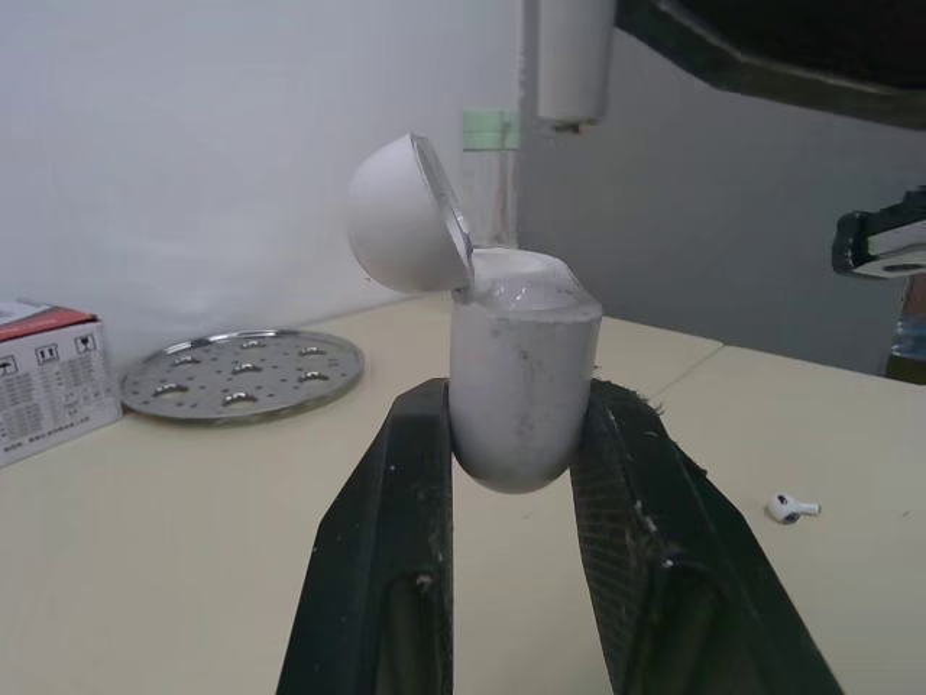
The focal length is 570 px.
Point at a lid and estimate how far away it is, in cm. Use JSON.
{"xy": [407, 223], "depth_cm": 7.2}
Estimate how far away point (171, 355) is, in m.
0.56
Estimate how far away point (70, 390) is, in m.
0.41
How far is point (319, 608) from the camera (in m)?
0.06
